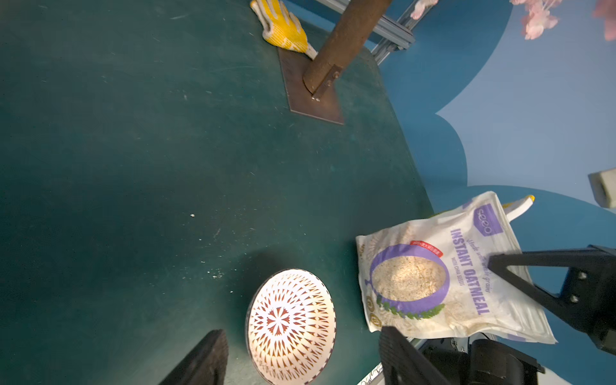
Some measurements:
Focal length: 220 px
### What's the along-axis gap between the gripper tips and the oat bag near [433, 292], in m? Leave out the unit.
0.134

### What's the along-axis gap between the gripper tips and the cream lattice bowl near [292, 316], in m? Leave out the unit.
0.130

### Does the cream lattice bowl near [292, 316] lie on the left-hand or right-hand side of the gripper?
left

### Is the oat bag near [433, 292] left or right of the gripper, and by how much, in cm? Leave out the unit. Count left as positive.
-16.2

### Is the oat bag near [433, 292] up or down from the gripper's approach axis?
down

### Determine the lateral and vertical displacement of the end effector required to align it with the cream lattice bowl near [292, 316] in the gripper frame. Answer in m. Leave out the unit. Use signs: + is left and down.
[0.015, 0.157]

